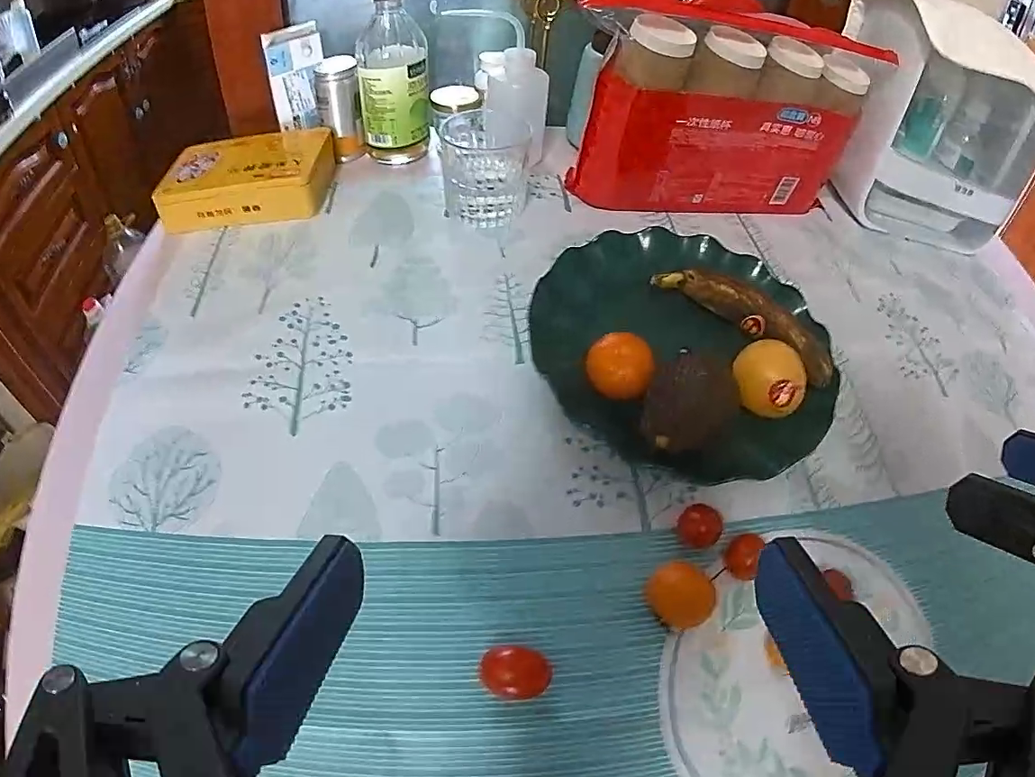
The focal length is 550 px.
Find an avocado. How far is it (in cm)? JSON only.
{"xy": [687, 403], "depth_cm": 32.6}
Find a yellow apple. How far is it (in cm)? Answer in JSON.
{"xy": [770, 378], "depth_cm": 35.5}
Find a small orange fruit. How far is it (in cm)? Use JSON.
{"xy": [680, 594], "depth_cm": 28.1}
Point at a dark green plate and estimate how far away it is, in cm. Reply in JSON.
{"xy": [602, 272], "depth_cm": 44.9}
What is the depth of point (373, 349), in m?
0.398
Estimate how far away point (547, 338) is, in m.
0.390
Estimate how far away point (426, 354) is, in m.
0.399
